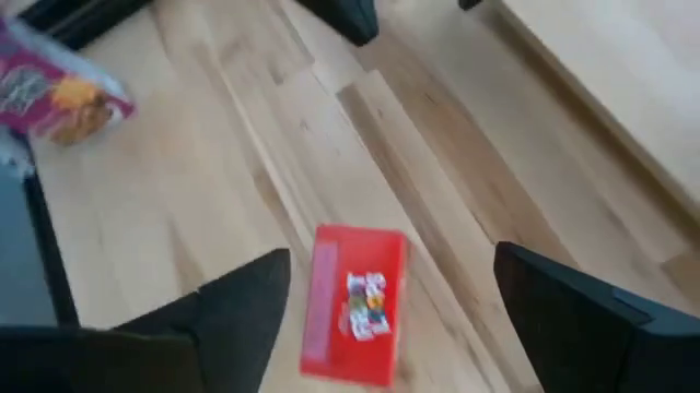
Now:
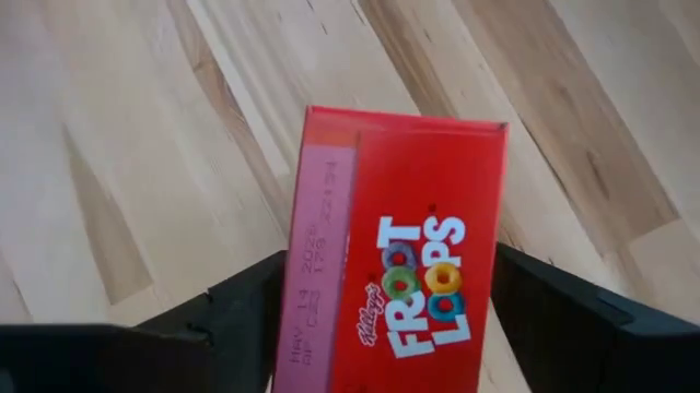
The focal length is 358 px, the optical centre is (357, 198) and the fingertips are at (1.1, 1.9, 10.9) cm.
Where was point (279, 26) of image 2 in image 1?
[303, 136]
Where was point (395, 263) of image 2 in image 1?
[354, 294]
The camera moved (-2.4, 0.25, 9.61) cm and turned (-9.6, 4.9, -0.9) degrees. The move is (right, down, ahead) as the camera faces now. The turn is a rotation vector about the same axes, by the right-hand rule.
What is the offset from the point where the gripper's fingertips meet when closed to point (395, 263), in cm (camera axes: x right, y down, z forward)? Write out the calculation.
In image 1: (354, 294)
Lens distortion: small
Without the rotation = (354, 294) rotated by (9.6, -4.9, 0.9) degrees = (323, 232)
Shift in x = 323 - 395 = -72 px
Pixels from centre = 323 - 357 = -34 px
Depth = (focal length · move right - pixels from centre · move ahead) / shift = (358 · (-2.4) - (-34) · 9.61) / (-72) = (-859.2 - (-326.74)) / (-72) = -532.46 / (-72) = 7.4 cm
Right of the camera = (x - centre x) · depth / focal length = (395 - 357) · 7.4 / 358 = 0.8 cm
Down from the camera = (y - centre y) · depth / focal length = (263 - 198) · 7.4 / 358 = 1.3 cm
From the fingertips = (right, down, depth) - fingertips = (0.8, 1.3, 7.4) - (1.1, 1.9, 10.9) = (-0.3, -0.6, -3.5) cm
Between the fingers? maybe
